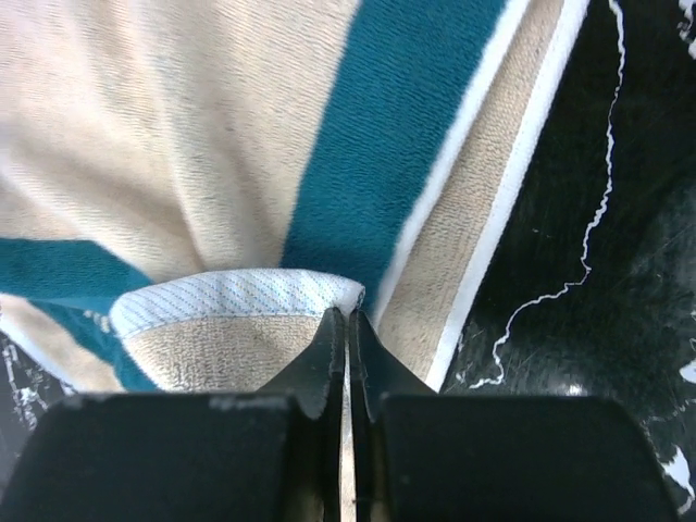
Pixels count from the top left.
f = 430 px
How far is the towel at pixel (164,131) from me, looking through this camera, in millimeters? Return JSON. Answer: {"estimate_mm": 175}
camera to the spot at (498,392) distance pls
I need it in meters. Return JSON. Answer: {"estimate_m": 0.159}
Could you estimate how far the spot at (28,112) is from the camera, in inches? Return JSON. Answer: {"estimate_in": 9.5}
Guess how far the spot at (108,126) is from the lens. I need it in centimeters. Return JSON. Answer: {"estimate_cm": 21.2}
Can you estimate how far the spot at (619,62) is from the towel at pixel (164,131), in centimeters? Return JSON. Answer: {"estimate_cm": 16.3}
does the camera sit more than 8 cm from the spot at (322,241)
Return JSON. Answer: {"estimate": true}
